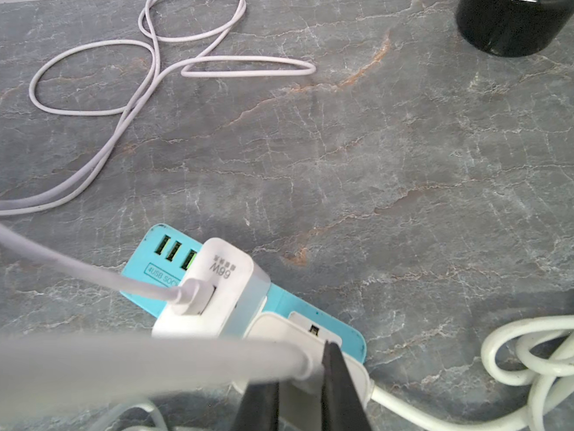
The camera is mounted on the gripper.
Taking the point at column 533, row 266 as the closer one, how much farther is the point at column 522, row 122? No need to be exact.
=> 34 millimetres
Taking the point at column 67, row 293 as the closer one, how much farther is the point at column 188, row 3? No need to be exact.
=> 97 millimetres
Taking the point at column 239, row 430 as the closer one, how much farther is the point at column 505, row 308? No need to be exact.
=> 128 millimetres
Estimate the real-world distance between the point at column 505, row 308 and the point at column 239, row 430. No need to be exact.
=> 201 millimetres
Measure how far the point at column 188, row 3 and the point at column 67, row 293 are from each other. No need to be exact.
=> 301 millimetres
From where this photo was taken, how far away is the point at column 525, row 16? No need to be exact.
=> 222 millimetres
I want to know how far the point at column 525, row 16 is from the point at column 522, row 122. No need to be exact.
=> 79 millimetres
